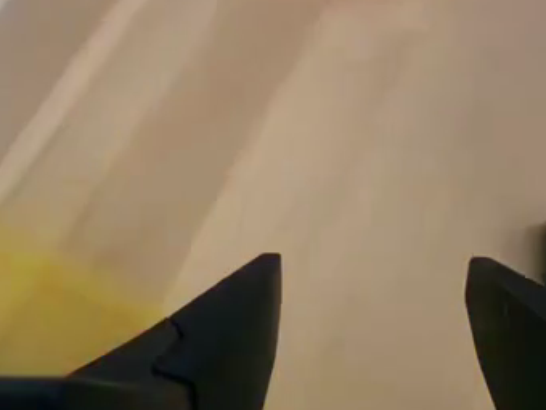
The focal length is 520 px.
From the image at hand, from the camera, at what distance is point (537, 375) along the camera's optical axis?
0.074 metres

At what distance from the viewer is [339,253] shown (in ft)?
0.743

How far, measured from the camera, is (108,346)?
221mm

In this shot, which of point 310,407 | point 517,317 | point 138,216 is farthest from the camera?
point 138,216

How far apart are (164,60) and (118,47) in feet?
0.078

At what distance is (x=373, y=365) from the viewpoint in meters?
0.214

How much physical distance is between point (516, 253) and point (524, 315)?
0.162 meters

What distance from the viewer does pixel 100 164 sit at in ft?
0.791

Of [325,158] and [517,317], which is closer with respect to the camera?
[517,317]

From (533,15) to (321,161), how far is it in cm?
13.9

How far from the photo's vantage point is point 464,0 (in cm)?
25.8

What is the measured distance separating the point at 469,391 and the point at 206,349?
17.8cm

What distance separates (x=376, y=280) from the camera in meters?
0.222

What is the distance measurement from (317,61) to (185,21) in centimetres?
6.8

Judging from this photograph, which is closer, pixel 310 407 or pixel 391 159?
pixel 310 407

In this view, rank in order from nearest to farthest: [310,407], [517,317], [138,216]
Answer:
[517,317] < [310,407] < [138,216]

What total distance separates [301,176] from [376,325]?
73mm

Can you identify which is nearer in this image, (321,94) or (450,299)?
(450,299)

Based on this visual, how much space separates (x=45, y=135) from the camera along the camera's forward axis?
24.6 cm

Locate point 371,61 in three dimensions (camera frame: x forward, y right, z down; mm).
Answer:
(250, 49, -70)

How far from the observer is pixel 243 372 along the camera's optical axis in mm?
79

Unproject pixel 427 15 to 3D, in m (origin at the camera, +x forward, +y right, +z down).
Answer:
(0.256, 0.080, -0.097)

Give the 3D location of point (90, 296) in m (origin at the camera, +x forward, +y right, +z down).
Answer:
(0.226, -0.075, 0.038)
